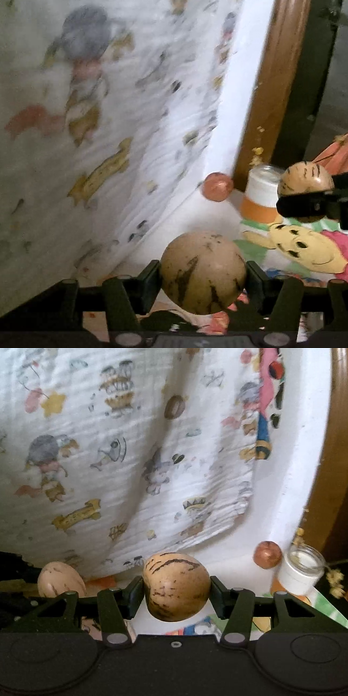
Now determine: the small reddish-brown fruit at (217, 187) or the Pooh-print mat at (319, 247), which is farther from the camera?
the small reddish-brown fruit
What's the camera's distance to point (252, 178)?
46.9 cm
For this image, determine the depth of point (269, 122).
52.1 cm
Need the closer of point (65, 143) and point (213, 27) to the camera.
point (65, 143)
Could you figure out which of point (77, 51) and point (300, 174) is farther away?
point (300, 174)
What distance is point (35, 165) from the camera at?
12.0 cm
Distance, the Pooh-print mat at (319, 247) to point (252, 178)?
19.5 cm
